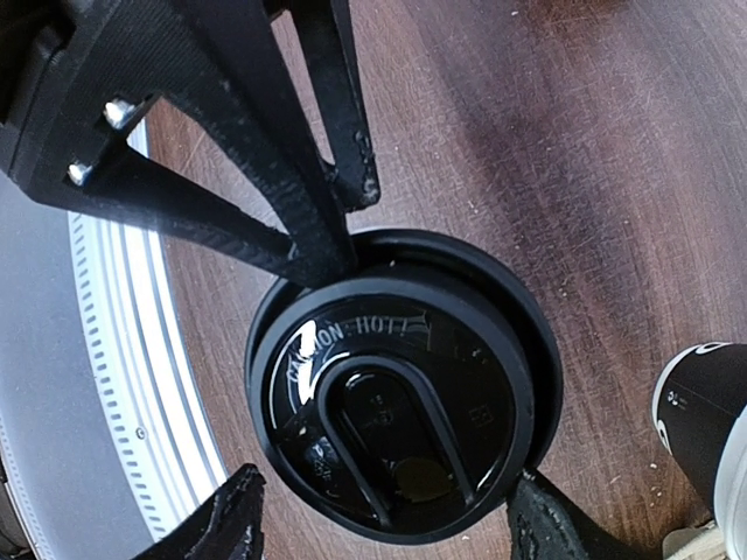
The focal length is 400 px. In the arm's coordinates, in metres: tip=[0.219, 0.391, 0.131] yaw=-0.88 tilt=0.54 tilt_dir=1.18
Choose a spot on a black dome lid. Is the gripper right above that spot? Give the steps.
Black dome lid: pixel (397, 420)
Going straight down, the gripper lands at: (385, 489)
Error right in the image ~ 0.004 m
Error up in the image ~ 0.020 m
Image right, in the arm's axes = (cos(yaw), sin(yaw)) = (cos(-0.88), sin(-0.88)) = (0.637, -0.771)
Image up, in the arm's axes = (-sin(yaw), cos(yaw)) = (0.771, 0.637)
Move = error right * image right + error up * image up = 0.004 * (0.637, -0.771) + 0.020 * (0.771, 0.637) = (0.018, 0.010) m
Target = tip + move = (0.219, 0.391) + (0.018, 0.010) = (0.237, 0.401) m
Length of the move = sqrt(0.018**2 + 0.010**2) = 0.021 m
Lined up (within 0.02 m)? 0.021 >= 0.02, so no
